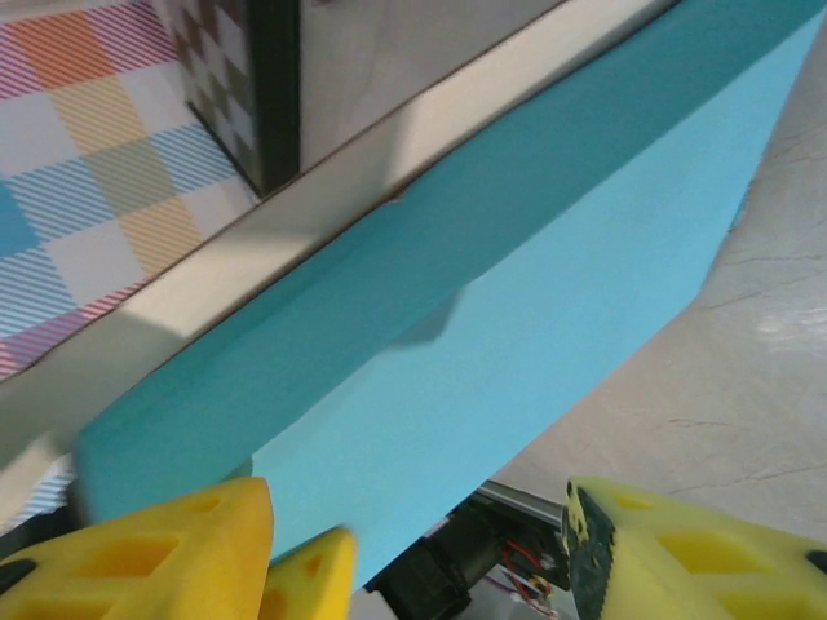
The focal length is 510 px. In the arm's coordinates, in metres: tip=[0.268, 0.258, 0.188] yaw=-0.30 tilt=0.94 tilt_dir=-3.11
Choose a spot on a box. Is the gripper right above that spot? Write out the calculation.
Box: at (556, 258)
Going straight down, the gripper lands at: (823, 198)
Error right in the image ≈ -0.020 m
Error up in the image ≈ 0.017 m (measured parallel to the ground, though from here the point appears below the landing spot)
Image right, in the arm's axes = (cos(yaw), sin(yaw)) = (cos(-0.30), sin(-0.30)) = (0.955, -0.296)
Image up, in the arm's axes = (-sin(yaw), cos(yaw)) = (0.296, 0.955)
Move = error right * image right + error up * image up = -0.020 * (0.955, -0.296) + 0.017 * (0.296, 0.955) = (-0.014, 0.022) m
Goal = tip + move = (0.268, 0.258) + (-0.014, 0.022) = (0.254, 0.280) m
Distance to move = sqrt((-0.014)^2 + 0.022^2) = 0.026 m
Lined up (within 0.02 m)? 0.026 >= 0.02, so no
